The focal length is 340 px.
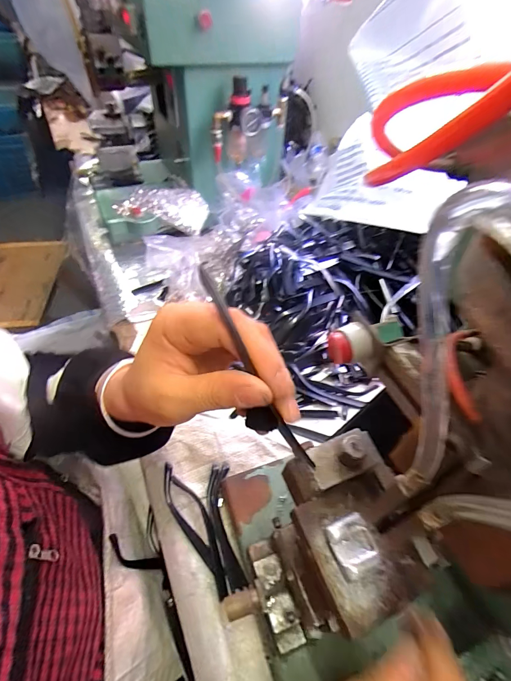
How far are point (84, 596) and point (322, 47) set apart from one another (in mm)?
1314

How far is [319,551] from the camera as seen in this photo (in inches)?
9.11

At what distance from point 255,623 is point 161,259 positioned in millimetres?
635

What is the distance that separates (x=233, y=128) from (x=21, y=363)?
0.607 m

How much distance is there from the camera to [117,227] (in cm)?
72.5

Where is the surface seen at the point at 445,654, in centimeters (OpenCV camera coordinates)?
(10.1, 16.7, 18.0)

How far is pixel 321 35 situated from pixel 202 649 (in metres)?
1.345

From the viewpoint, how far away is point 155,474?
437mm

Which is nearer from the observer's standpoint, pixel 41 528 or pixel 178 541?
pixel 41 528

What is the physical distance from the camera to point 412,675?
0.575 ft

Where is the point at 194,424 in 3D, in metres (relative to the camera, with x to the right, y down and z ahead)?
(-0.084, 0.116, 0.466)

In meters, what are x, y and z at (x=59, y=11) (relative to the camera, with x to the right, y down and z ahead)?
(-0.593, -0.995, 1.025)

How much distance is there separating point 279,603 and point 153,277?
60.1 centimetres

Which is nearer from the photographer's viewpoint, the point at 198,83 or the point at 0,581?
the point at 0,581

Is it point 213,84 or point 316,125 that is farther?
point 316,125

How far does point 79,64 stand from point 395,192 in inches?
47.76

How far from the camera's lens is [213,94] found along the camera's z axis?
656mm

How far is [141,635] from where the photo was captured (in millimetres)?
366

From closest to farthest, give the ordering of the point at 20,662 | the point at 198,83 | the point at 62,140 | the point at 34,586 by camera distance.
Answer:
the point at 20,662
the point at 34,586
the point at 198,83
the point at 62,140

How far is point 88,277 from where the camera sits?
1.148m

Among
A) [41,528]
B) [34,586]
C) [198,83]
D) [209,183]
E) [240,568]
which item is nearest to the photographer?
[34,586]

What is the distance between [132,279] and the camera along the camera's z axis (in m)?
0.693

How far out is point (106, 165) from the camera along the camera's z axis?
85.3cm
